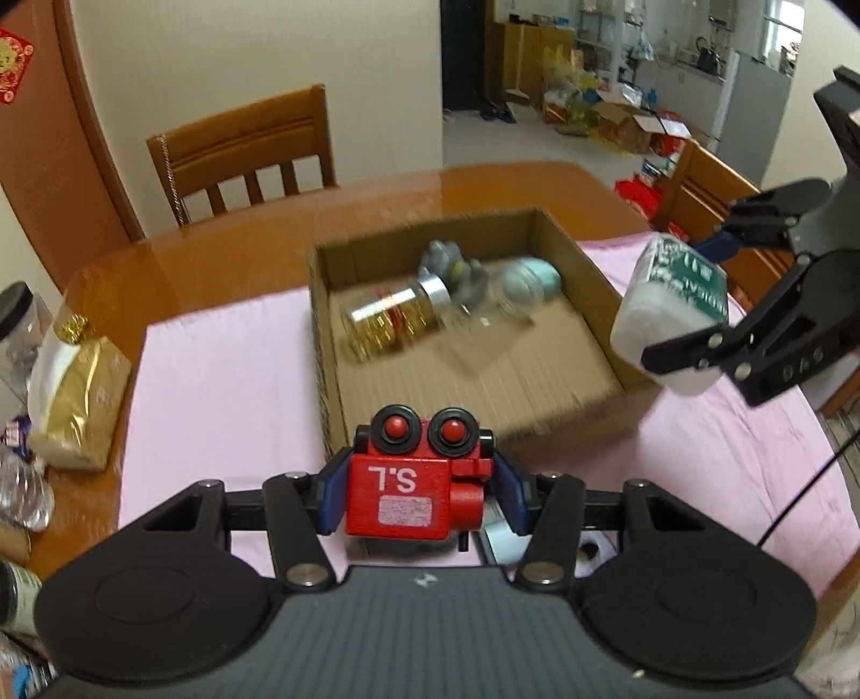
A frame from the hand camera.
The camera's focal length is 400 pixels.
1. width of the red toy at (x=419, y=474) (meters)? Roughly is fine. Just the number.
0.05
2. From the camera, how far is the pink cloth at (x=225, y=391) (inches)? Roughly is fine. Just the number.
14
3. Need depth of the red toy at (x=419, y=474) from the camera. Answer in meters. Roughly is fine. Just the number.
0.13
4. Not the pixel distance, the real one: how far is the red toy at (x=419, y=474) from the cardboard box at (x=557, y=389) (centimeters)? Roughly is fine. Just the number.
23
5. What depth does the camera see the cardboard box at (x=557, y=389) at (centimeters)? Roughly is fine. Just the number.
33
